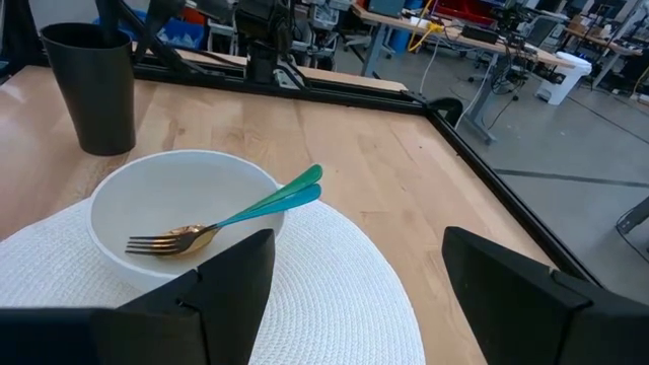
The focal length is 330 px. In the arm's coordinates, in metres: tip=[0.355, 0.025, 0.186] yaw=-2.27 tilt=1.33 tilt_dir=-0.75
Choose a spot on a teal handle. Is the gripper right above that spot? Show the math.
Teal handle: at (307, 194)
Going straight down, the gripper lands: below the image
Gap right in the image ≈ -0.007 m
Gap up in the image ≈ 0.148 m
Image right, in the arm's axes = (cos(yaw), sin(yaw)) = (cos(-2.27), sin(-2.27)) = (-0.644, -0.765)
Image up, in the arm's axes = (-sin(yaw), cos(yaw)) = (0.765, -0.644)
Move = gap right * image right + gap up * image up = -0.007 * (-0.644, -0.765) + 0.148 * (0.765, -0.644) = (0.118, -0.090) m
New position = tip + move = (0.355, 0.025) + (0.118, -0.090) = (0.473, -0.065) m
Distance to move = sqrt(0.118^2 + (-0.090)^2) = 0.148 m
Lined up (within 0.02 m)? 0.148 >= 0.02, so no
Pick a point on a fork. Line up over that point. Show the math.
Fork: at (156, 244)
Going straight down, the gripper lands: below the image
Gap right in the image ≈ -0.130 m
Gap up in the image ≈ 0.126 m
Image right, in the arm's axes = (cos(yaw), sin(yaw)) = (cos(-2.27), sin(-2.27)) = (-0.644, -0.765)
Image up, in the arm's axes = (-sin(yaw), cos(yaw)) = (0.765, -0.644)
Move = gap right * image right + gap up * image up = -0.130 * (-0.644, -0.765) + 0.126 * (0.765, -0.644) = (0.180, 0.018) m
New position = tip + move = (0.355, 0.025) + (0.180, 0.018) = (0.535, 0.043) m
Distance to move = sqrt(0.180^2 + 0.018^2) = 0.181 m
Lined up to begin with (within 0.02 m)? 0.181 >= 0.02, so no
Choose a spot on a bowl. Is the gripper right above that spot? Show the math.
Bowl: at (188, 187)
Going straight down, the gripper lands: below the image
Gap right in the image ≈ -0.121 m
Gap up in the image ≈ 0.183 m
Image right, in the arm's axes = (cos(yaw), sin(yaw)) = (cos(-2.27), sin(-2.27)) = (-0.644, -0.765)
Image up, in the arm's axes = (-sin(yaw), cos(yaw)) = (0.765, -0.644)
Move = gap right * image right + gap up * image up = -0.121 * (-0.644, -0.765) + 0.183 * (0.765, -0.644) = (0.218, -0.025) m
New position = tip + move = (0.355, 0.025) + (0.218, -0.025) = (0.573, 0.000) m
Distance to move = sqrt(0.218^2 + (-0.025)^2) = 0.219 m
Lined up (within 0.02 m)? 0.219 >= 0.02, so no
